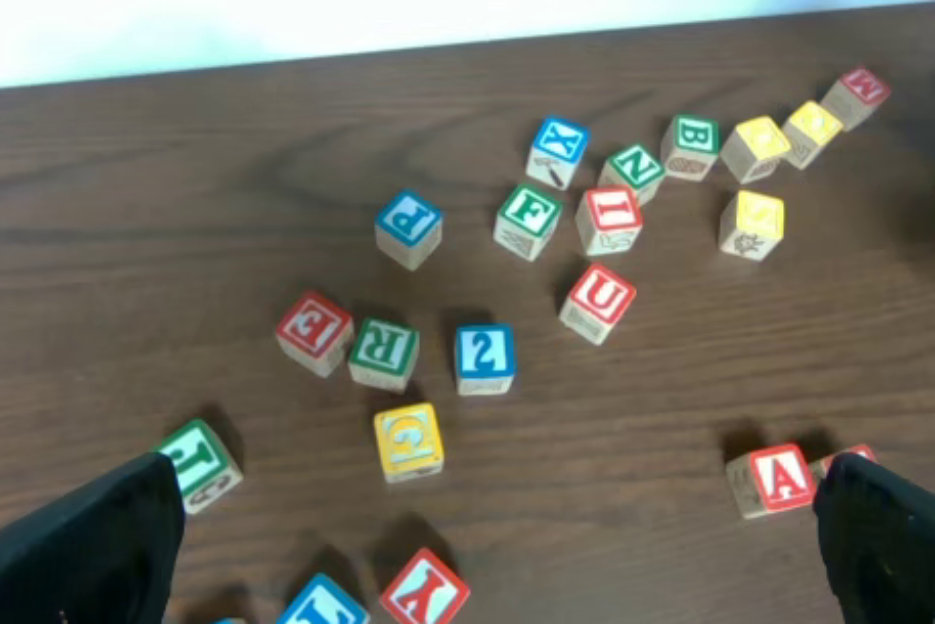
The gripper must shift which way to line up with the red-edged block at (314, 332), left or right? Tell me briefly.
Answer: Left, that's it.
The gripper must shift which way to line up with the yellow block at (410, 440), left or right? Tell me briefly.
Answer: Left, that's it.
If the end effector travels 5.2 in straight along where it's pointed, does it stop short of the yellow block at (410, 440)?
Answer: yes
